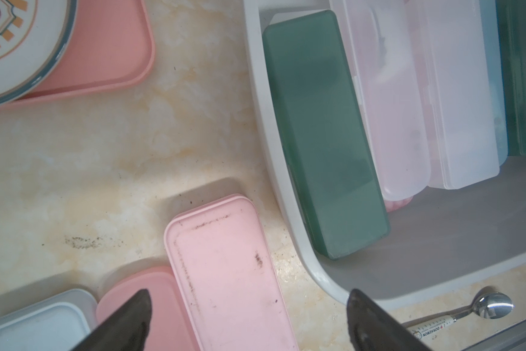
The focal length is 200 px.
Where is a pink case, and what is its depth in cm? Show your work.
Pixel: (215, 242)
Edge pixels: (184, 299), (273, 269)
Span in the image = sqrt((273 - 184)^2 + (299 - 269)^2) = 94 px
Physical span ≈ 8.6 cm
Distance from the camera = focal length * physical span / span in the image = 200 * 8.6 / 94 = 18.3 cm
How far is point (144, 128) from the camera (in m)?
0.197
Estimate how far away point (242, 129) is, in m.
0.215
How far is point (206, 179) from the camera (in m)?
0.210
